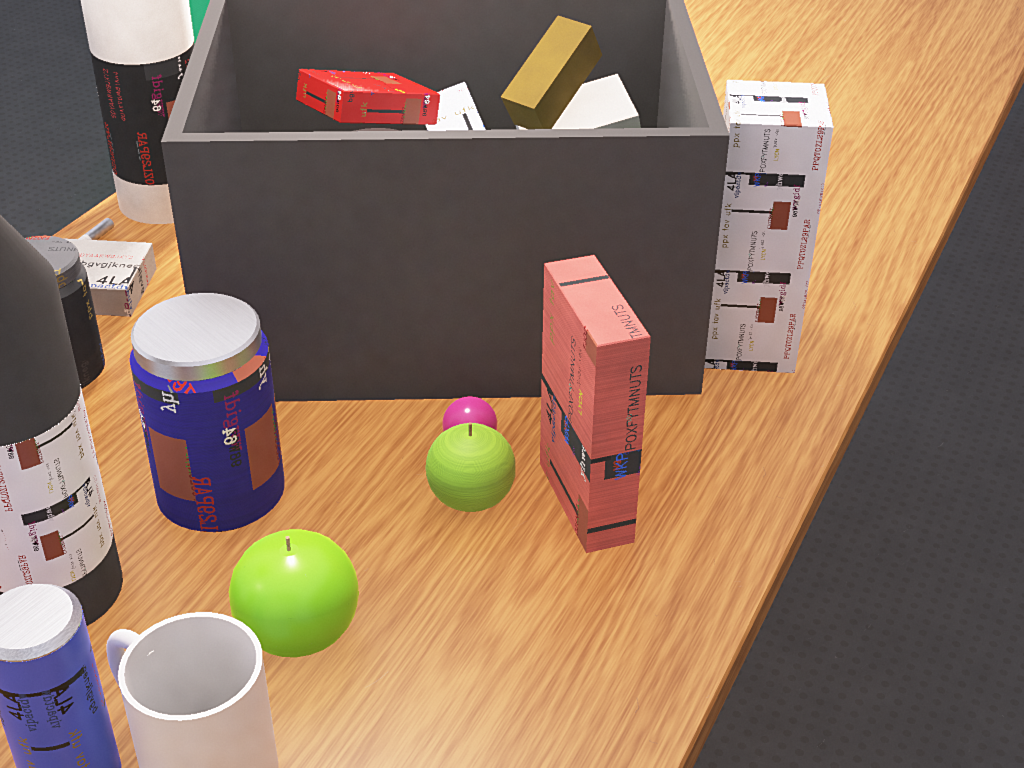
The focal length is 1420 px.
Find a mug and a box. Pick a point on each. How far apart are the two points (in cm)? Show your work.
Mug: at (191, 683), depth: about 80.3 cm
Box: at (592, 401), depth: about 87.0 cm
Offset across the image: about 28.1 cm
Depth offset = 87.0 - 80.3 = 6.7 cm
Total distance = sqrt(offset across the image^2 + depth offset^2) = sqrt(28.1^2 + 6.7^2) = 28.9 cm
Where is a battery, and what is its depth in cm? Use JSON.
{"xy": [99, 230], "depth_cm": 125.7}
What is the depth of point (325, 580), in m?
0.84
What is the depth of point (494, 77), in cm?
118.9
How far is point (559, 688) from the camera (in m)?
0.85
